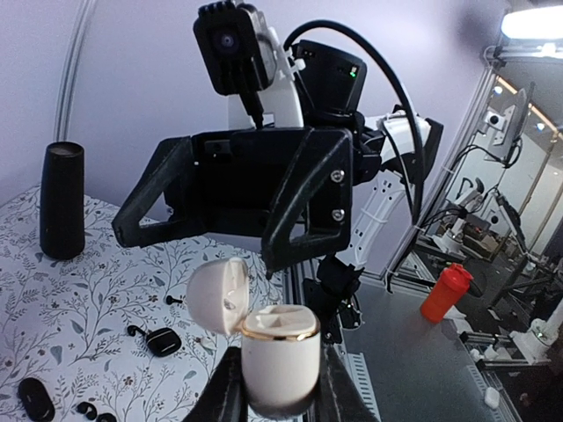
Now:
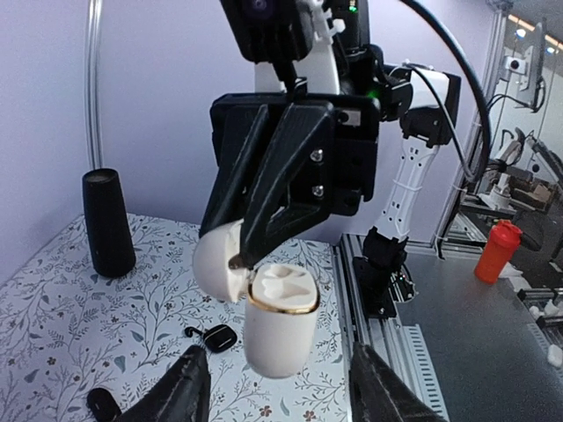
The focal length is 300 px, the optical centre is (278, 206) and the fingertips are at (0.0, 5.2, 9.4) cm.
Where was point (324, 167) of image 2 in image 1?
[344, 189]
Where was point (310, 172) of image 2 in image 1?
[329, 194]
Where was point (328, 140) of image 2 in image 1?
[348, 162]
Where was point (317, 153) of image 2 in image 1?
[338, 173]
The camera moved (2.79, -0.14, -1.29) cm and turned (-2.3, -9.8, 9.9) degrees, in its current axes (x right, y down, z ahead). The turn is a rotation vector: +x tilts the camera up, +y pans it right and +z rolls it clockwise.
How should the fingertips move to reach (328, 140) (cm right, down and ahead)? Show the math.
Same point in image 1: (348, 162)
Lens distortion: small
Corrected for the turn = (348, 162) rotated by (2.3, 9.8, -9.9) degrees = (395, 130)
Shift in x = 395 - 328 = 67 px
Pixels from centre = 395 - 278 = 117 px
Depth = (focal length × move right - pixels from centre × move ahead) / shift = (300 × 2.79 - 117 × (-1.29)) / 67 = (837 - (-150.93)) / 67 = 987.93 / 67 = 14.7 cm
Right of the camera = (x - centre x) × depth / focal length = (328 - 278) × 14.7 / 300 = 2.5 cm
Down from the camera = (y - centre y) × depth / focal length = (140 - 206) × 14.7 / 300 = -3.2 cm
From the fingertips = (right, down, depth) - fingertips = (2.5, -3.2, 14.7) - (0.0, 5.2, 9.4) = (2.5, -8.4, 5.3) cm
Between the fingers? no
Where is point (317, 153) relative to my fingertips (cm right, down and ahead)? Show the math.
Same point in image 1: (338, 173)
Lens distortion: small
Corrected for the turn = (338, 173) rotated by (2.3, 9.8, -9.9) degrees = (386, 144)
Shift in x = 386 - 317 = 69 px
Pixels from centre = 386 - 278 = 108 px
Depth = (focal length × move right - pixels from centre × move ahead) / shift = (300 × 2.79 - 108 × (-1.29)) / 69 = (837 - (-139.32)) / 69 = 976.32 / 69 = 14.1 cm
Right of the camera = (x - centre x) × depth / focal length = (317 - 278) × 14.1 / 300 = 1.8 cm
Down from the camera = (y - centre y) × depth / focal length = (153 - 206) × 14.1 / 300 = -2.5 cm
From the fingertips = (right, down, depth) - fingertips = (1.8, -2.5, 14.1) - (0.0, 5.2, 9.4) = (1.8, -7.7, 4.7) cm
Between the fingers? no
